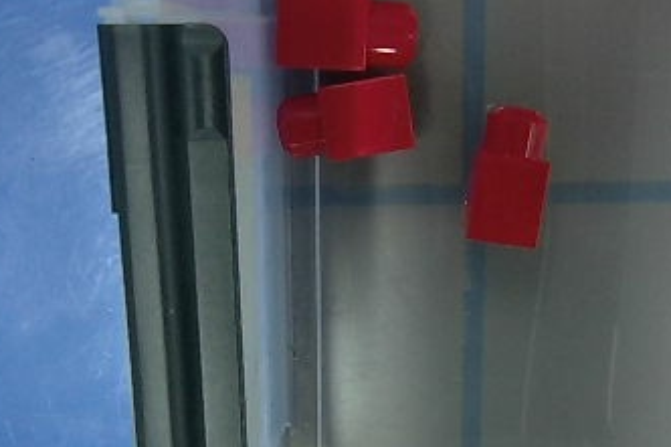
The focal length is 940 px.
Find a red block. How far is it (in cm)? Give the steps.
Location: (512, 172)
Opposite edges: (500, 244), (520, 108)
Size in the image = √((520 - 500)² + (244 - 108)²) = 137 px
Real size ≈ 5.8 cm
Distance from the camera = focal length · real size / size in the image = 940 · 5.8 / 137 = 39.8 cm
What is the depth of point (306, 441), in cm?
46.9
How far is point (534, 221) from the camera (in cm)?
39.6
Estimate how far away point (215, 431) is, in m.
0.285
